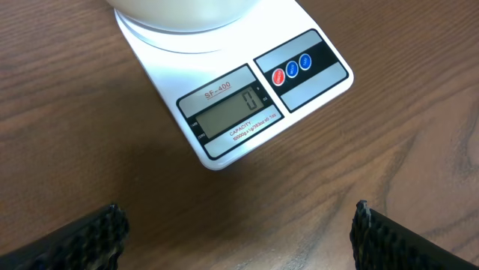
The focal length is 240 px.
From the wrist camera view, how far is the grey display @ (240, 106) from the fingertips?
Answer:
The grey display @ (240, 106) lies roughly 4.4 inches from the fingertips.
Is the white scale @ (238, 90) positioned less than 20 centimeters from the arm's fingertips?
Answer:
Yep
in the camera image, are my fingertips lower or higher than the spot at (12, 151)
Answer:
The fingertips are lower in the camera image.
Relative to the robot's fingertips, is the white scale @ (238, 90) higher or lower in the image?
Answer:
The white scale @ (238, 90) is higher in the image.
